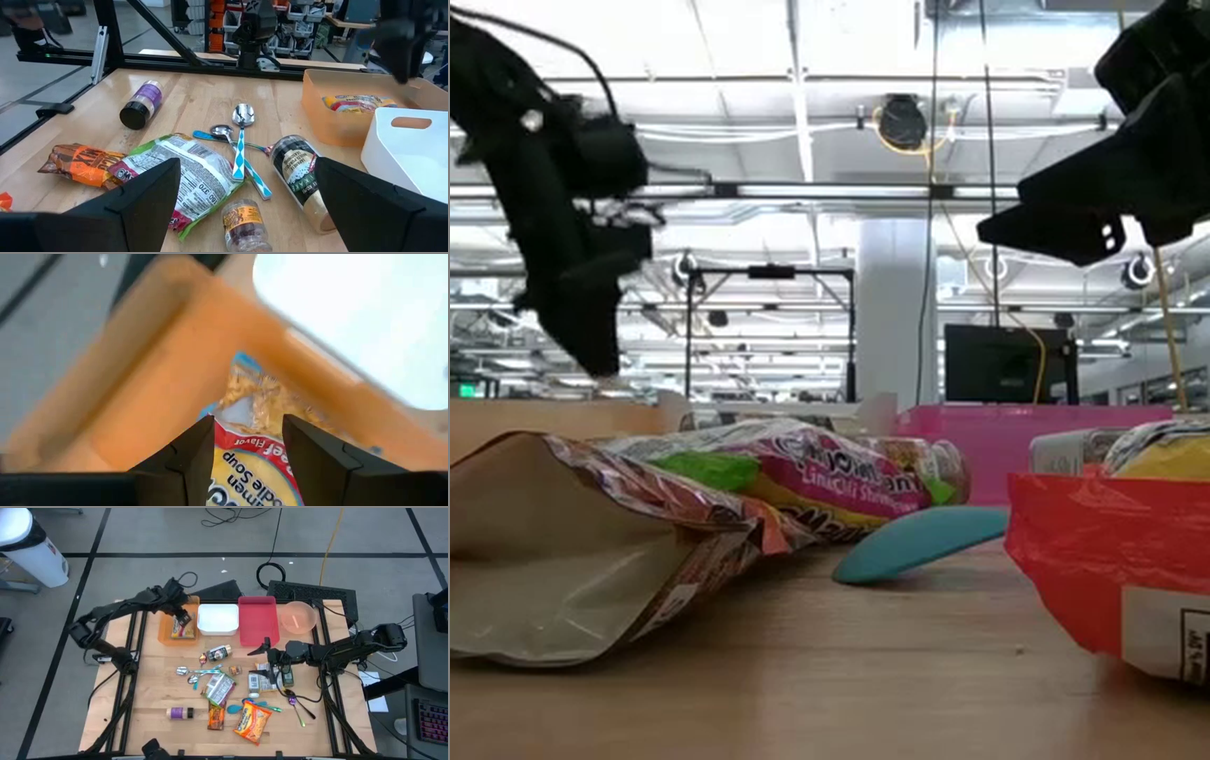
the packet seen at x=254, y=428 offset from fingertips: right 1.0 centimetres, down 3.3 centimetres, forward 4.7 centimetres
